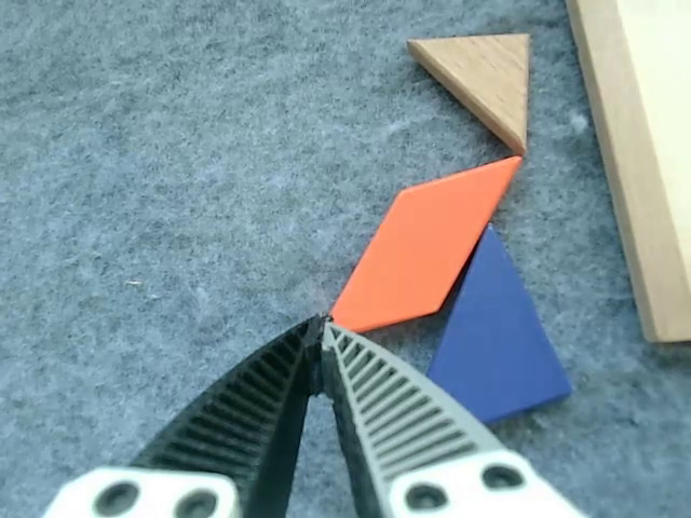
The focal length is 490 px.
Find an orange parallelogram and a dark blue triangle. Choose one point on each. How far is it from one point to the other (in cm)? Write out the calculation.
Orange parallelogram: pixel (411, 263), depth ≈ 13.1 cm
Dark blue triangle: pixel (495, 362), depth ≈ 12.4 cm
Difference in the image plane ≈ 3.2 cm
Depth difference = 13.1 − 12.4 = 0.7 cm
Straight-line distance = √(difference in the image plane² + depth difference²) = √(3.2² + 0.7²) = 3.3 cm
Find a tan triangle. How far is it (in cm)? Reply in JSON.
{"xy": [483, 69], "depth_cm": 13.7}
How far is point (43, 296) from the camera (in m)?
0.164
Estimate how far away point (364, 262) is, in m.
0.134
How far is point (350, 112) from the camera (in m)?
0.153
